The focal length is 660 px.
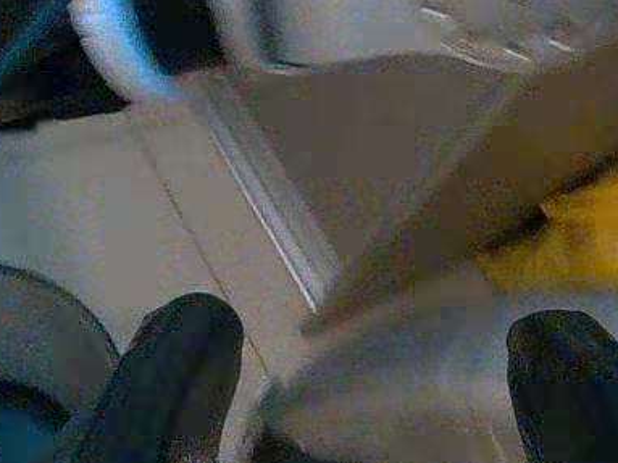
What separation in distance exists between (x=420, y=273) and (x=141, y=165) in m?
0.393

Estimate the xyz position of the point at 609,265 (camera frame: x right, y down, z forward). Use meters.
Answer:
(0.387, 0.044, 0.842)

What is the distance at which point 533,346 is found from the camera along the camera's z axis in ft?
0.314

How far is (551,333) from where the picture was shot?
8.8cm

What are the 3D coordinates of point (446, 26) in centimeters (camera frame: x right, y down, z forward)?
(3.2, -4.8, 15.5)

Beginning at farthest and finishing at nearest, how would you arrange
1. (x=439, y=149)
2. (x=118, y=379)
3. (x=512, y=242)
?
1. (x=512, y=242)
2. (x=439, y=149)
3. (x=118, y=379)

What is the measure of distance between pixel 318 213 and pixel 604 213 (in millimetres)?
369

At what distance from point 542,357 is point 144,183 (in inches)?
32.07

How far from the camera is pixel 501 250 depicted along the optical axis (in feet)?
3.029

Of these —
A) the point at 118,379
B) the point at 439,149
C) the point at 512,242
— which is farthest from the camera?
the point at 512,242

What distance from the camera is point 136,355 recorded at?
0.081m

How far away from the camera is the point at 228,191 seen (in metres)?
0.890

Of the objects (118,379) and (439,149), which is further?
(439,149)

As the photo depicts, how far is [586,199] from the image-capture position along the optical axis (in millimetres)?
872

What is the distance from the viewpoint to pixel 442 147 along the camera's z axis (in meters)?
0.569

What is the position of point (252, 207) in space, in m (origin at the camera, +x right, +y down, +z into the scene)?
(-0.076, -0.032, 0.893)

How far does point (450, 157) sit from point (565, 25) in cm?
42.0

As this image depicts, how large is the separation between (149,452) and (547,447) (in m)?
0.057

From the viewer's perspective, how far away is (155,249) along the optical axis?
0.843 meters

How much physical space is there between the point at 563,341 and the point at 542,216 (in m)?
0.861

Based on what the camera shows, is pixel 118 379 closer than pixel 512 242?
Yes

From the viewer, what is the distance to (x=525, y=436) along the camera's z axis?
0.104 meters
